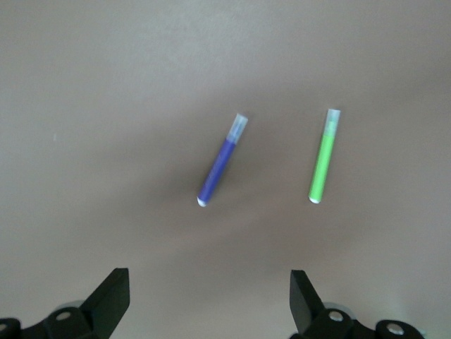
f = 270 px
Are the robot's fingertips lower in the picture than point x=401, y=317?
No.
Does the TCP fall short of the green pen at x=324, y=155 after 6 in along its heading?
Yes.
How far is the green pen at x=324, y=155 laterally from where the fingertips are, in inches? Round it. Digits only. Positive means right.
5
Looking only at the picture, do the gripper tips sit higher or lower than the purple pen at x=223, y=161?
Lower.
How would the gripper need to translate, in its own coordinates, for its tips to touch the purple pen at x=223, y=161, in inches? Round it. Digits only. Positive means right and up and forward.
[0, 2, 8]
